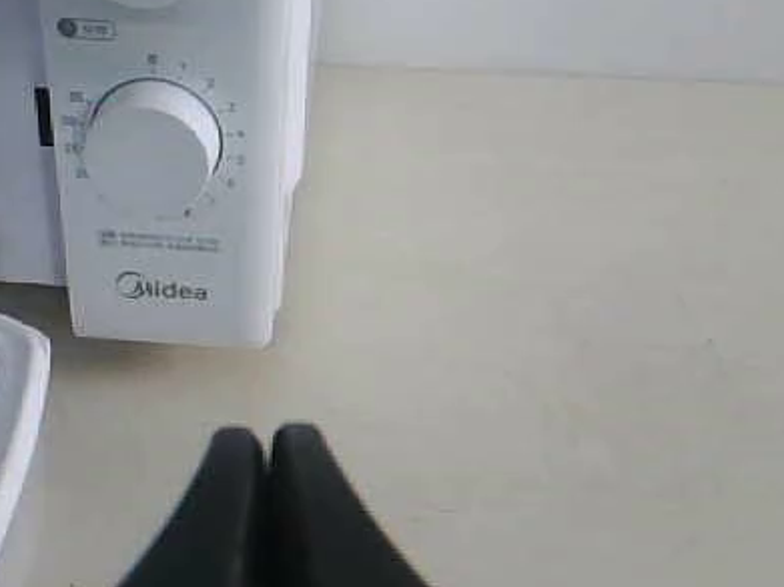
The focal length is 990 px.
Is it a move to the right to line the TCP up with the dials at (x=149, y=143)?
No.
